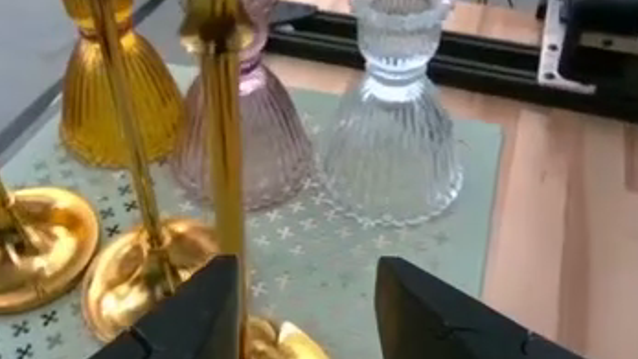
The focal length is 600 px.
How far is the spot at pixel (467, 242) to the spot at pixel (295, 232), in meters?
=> 0.072 m
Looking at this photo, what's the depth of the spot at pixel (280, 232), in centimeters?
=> 25.8 cm
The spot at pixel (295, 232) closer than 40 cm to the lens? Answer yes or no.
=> Yes
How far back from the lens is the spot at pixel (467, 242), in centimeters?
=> 25.7 cm
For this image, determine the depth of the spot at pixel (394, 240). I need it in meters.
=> 0.258 m
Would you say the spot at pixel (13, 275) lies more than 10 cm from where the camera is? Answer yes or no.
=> Yes
